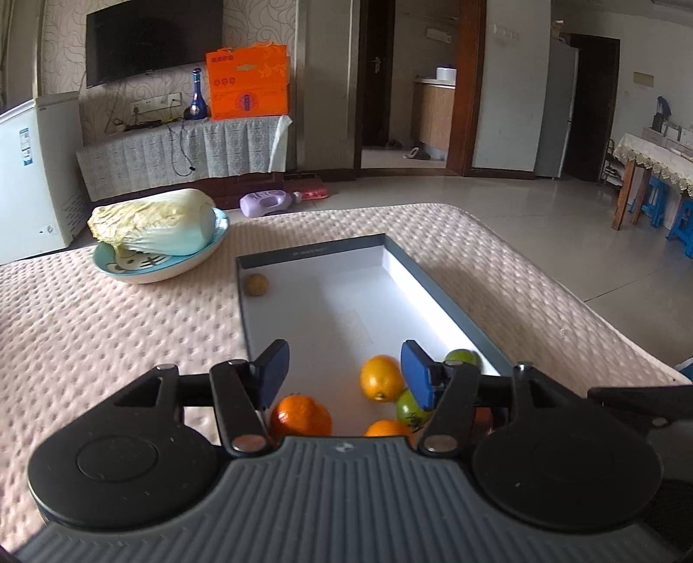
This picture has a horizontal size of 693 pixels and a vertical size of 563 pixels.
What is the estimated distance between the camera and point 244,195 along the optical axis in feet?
5.508

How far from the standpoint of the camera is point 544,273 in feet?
1.258

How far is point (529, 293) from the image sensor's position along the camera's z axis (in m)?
0.345

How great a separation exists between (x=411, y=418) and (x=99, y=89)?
2332 mm

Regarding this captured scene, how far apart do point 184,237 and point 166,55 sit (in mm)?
1804

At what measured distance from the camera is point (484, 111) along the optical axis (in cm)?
218.4

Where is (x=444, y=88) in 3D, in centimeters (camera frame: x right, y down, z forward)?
(92.3, -171.4, 258.2)

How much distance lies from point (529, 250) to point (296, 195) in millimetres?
1302

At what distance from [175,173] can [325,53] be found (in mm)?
1156

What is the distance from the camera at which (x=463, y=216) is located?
1.751 feet

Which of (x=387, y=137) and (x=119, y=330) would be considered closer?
(x=119, y=330)

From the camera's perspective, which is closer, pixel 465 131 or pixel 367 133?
pixel 465 131

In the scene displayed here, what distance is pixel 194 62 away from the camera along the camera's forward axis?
4.750 ft

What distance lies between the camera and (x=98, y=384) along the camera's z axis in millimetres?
214

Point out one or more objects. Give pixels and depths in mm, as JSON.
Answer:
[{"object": "small brown fruit", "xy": [256, 285], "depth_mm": 323}, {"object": "napa cabbage", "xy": [156, 225], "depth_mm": 345}, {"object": "orange", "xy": [380, 383], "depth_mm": 210}, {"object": "white floor", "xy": [338, 311], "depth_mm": 314}]

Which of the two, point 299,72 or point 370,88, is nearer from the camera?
point 299,72

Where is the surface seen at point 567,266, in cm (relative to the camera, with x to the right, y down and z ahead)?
(116.0, -2.5, 140.3)

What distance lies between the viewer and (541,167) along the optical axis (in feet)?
8.779
